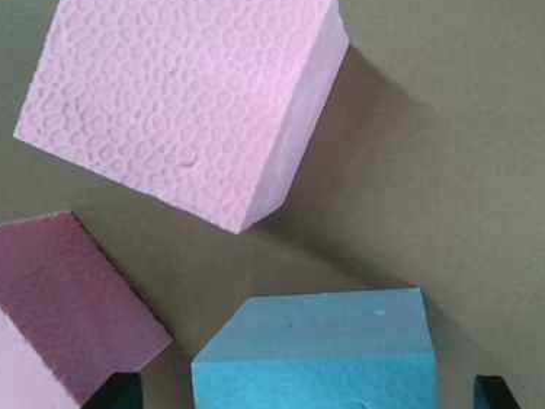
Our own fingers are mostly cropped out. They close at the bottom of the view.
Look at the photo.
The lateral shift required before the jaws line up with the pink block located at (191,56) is 2.5 cm left.
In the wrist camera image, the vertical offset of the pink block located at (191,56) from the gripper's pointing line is 9.7 cm up.
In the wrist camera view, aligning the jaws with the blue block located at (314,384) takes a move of 0.4 cm right and 2.1 cm up.
